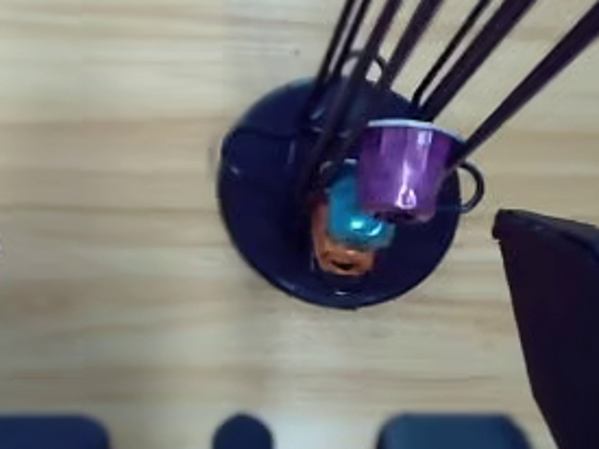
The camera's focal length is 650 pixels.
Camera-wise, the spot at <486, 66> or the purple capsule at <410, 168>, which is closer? The purple capsule at <410, 168>.
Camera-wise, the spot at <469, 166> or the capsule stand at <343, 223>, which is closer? The capsule stand at <343, 223>.
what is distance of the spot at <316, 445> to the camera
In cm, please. 26.5 cm.
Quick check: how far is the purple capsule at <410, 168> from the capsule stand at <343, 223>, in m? 0.037 m.
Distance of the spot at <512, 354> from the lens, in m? 0.294 m.
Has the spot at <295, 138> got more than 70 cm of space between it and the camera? No.
